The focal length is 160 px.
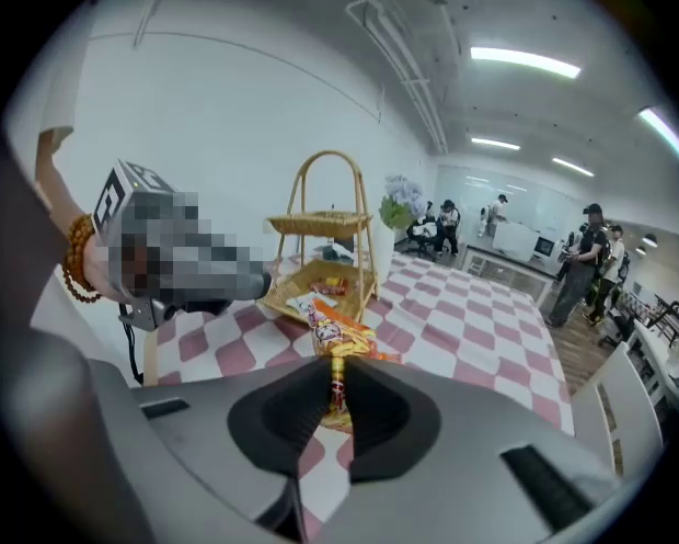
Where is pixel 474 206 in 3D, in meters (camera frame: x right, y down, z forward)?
(3.346, -1.613, 3.227)

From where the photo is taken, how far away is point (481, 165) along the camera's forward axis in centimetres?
280.9

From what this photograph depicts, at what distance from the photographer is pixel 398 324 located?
0.349 m

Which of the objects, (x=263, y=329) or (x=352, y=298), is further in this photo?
(x=352, y=298)

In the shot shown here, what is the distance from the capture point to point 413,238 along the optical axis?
8.875 ft

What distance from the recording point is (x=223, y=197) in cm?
85.7

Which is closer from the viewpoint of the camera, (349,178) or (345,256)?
(345,256)

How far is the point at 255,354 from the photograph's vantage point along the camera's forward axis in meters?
0.264

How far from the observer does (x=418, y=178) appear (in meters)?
3.221

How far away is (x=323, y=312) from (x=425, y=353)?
10.32 inches

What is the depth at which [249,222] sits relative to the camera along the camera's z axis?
1041mm

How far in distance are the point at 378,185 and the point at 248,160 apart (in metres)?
1.755

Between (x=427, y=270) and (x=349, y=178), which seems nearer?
(x=427, y=270)

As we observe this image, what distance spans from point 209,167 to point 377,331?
3.894 ft

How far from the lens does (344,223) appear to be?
9.34 inches

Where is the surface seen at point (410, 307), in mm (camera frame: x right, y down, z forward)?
(183, 93, 403)

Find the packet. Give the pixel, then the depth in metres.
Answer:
(338,329), 0.116 metres

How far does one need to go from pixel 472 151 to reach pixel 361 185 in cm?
501.5
